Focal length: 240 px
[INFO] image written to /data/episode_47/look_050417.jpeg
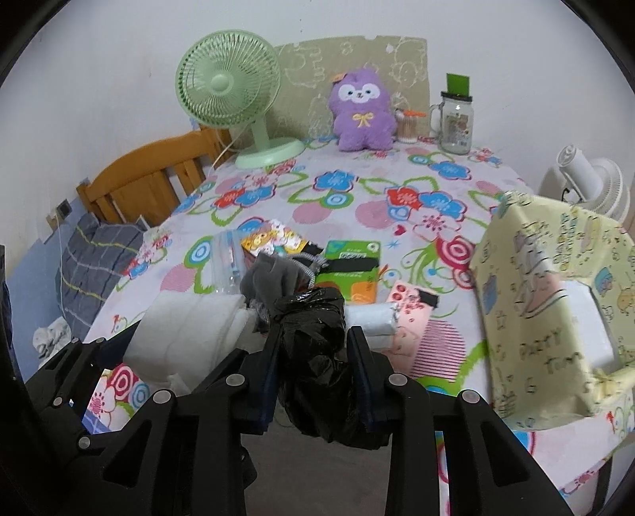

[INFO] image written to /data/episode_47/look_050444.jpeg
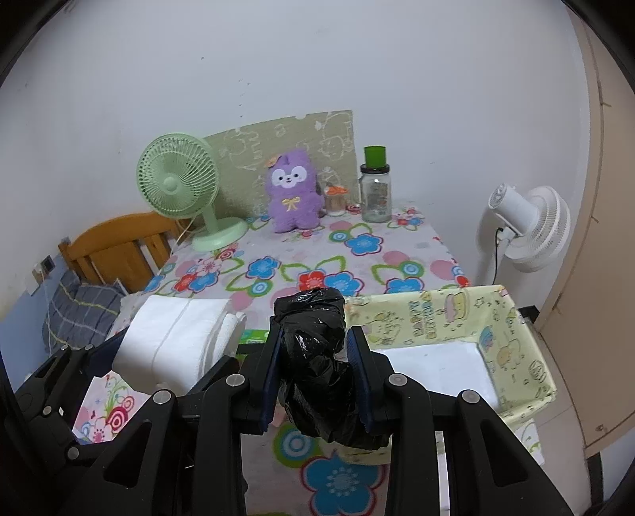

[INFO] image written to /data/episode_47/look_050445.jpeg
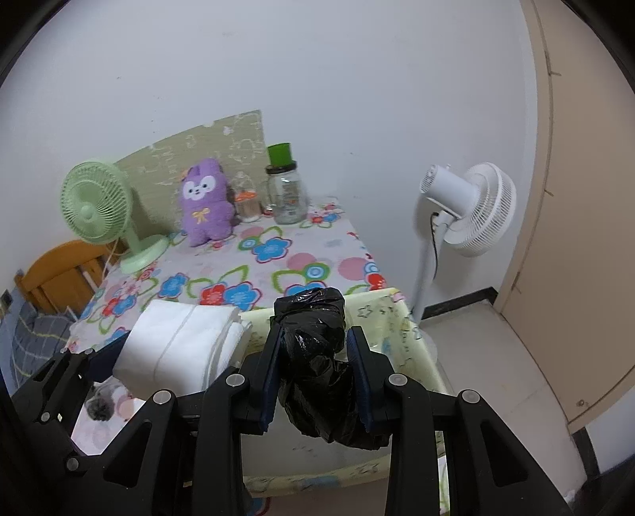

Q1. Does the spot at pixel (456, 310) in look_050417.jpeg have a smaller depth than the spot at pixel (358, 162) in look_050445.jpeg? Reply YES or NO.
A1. YES.

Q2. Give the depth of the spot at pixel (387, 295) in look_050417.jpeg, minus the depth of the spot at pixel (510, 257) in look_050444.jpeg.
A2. -35.8 centimeters.

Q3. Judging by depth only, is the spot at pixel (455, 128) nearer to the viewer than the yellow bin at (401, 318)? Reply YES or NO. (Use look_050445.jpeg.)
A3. NO.

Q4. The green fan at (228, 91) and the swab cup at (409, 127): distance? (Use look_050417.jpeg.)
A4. 39.8 centimeters.

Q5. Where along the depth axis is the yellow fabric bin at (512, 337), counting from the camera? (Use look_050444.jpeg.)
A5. 19.4 centimeters.

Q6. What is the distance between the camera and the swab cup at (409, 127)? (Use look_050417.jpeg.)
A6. 46.7 centimeters.

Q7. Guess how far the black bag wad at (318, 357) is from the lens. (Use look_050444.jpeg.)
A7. 10.5 centimeters.

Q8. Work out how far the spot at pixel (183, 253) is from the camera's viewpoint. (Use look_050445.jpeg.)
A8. 54.9 centimeters.

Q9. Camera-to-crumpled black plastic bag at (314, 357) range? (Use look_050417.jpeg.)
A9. 10.5 centimeters.

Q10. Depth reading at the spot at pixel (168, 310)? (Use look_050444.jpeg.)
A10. 13.7 centimeters.

